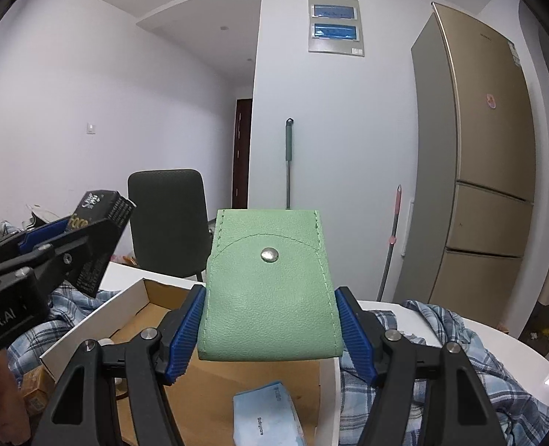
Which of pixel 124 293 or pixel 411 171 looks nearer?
pixel 124 293

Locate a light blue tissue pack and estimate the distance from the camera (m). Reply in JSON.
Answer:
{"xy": [270, 423], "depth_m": 0.108}

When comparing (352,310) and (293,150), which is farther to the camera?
(293,150)

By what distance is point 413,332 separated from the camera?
0.24 metres

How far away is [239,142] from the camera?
154.92 inches

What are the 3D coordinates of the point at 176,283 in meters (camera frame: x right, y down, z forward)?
(-0.162, 0.101, 0.344)

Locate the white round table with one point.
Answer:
(520, 357)

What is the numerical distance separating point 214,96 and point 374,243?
10.340 feet

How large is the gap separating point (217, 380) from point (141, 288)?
157 mm

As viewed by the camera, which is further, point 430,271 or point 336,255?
point 336,255

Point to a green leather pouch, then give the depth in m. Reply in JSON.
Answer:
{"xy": [270, 289], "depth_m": 0.113}

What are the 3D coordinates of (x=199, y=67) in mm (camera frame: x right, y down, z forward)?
(-1010, -2168, 2477)

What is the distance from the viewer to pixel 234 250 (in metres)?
0.13

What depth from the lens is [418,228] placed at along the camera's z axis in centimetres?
99.1

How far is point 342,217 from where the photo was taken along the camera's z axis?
121.7 cm

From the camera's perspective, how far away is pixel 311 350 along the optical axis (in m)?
0.09

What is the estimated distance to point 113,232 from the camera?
0.349ft

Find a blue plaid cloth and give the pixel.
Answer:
(493, 377)

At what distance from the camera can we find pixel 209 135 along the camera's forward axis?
10.330 feet

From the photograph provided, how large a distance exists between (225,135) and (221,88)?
84.5 cm

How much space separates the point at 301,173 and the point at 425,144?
0.70m
